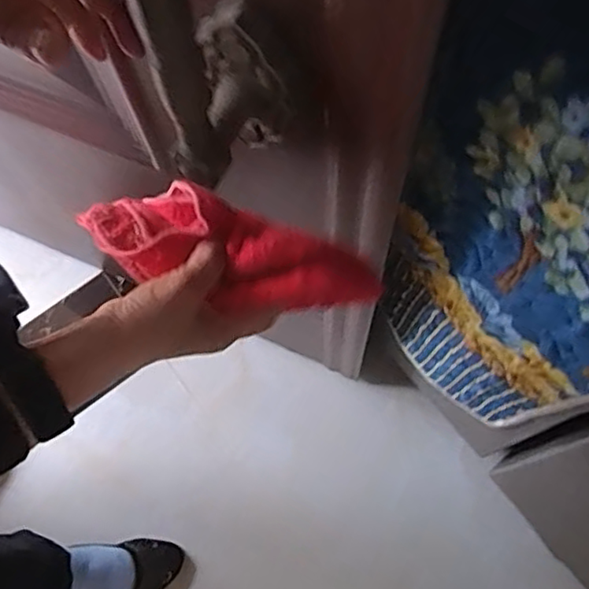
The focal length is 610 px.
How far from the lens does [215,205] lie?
0.43 m

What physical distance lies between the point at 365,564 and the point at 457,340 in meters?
0.50

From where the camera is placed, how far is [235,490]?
1.03 m

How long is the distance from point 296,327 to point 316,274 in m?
0.61

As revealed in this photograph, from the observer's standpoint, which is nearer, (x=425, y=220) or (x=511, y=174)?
(x=511, y=174)

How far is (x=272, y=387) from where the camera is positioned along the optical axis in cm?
105.2

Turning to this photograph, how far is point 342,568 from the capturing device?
97.6cm

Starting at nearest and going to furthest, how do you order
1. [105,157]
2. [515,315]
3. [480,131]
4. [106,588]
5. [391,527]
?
[480,131], [515,315], [105,157], [106,588], [391,527]

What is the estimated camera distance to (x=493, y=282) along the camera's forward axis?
0.51m

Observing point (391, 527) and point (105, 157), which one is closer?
point (105, 157)

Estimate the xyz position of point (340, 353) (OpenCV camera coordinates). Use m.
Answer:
(0.076, 0.097, 1.011)

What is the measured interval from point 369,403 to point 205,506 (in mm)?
325

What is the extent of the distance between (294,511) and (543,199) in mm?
765

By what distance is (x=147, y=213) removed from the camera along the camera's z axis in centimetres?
45.0

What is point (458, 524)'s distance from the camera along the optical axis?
0.96 meters

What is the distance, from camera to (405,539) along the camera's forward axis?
0.97 meters

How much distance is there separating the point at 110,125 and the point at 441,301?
1.197 feet

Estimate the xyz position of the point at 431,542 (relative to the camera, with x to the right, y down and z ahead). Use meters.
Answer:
(0.215, 0.392, 0.961)

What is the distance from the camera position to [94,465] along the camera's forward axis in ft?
3.37

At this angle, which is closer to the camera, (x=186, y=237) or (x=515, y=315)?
(x=186, y=237)

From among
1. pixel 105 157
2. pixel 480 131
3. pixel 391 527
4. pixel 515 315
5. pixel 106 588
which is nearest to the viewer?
pixel 480 131

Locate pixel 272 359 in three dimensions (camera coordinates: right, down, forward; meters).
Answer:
(-0.039, 0.112, 1.050)

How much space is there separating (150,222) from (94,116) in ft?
0.62
